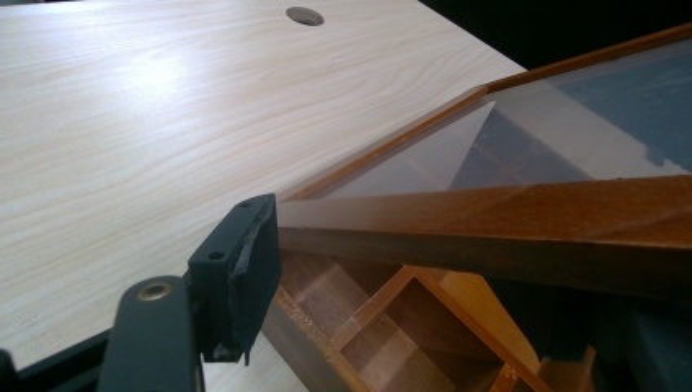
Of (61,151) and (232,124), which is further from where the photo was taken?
(232,124)

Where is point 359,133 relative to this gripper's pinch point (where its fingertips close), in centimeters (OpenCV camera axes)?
(0.4, -6.4, 21.5)

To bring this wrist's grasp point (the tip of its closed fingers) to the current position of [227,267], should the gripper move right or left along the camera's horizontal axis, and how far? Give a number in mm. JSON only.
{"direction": "left", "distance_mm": 34}

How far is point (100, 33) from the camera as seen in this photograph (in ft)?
1.07

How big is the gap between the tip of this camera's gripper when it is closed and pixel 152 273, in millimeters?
153

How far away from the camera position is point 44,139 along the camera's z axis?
0.780 feet

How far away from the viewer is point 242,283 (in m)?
0.08

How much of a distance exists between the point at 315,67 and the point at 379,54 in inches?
3.95

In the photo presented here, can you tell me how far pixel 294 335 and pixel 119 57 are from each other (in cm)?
29.8

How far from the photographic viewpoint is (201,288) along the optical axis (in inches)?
2.82

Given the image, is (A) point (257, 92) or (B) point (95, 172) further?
(A) point (257, 92)

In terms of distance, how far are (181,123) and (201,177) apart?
5.9 cm

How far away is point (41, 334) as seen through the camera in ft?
0.55

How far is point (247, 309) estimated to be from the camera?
78mm

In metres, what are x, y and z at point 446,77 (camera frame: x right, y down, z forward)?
(0.128, -0.148, 0.442)

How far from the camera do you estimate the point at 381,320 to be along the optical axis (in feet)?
0.70

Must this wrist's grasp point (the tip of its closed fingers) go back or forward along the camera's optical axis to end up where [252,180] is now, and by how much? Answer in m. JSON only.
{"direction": "forward", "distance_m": 0.147}

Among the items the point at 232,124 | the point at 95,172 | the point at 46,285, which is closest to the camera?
the point at 46,285

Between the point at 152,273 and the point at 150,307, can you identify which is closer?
the point at 150,307

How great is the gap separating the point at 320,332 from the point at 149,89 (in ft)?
0.84

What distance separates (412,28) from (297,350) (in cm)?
48.5

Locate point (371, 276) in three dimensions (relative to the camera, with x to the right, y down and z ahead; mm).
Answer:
(17, 52, 226)

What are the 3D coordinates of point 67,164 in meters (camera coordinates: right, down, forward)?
(-0.182, -0.021, 0.230)

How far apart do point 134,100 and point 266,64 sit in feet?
0.43

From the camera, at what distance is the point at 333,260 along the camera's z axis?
22.9 centimetres

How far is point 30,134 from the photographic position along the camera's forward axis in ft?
0.78

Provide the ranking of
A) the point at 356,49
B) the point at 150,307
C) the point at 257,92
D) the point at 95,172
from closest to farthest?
the point at 150,307
the point at 95,172
the point at 257,92
the point at 356,49
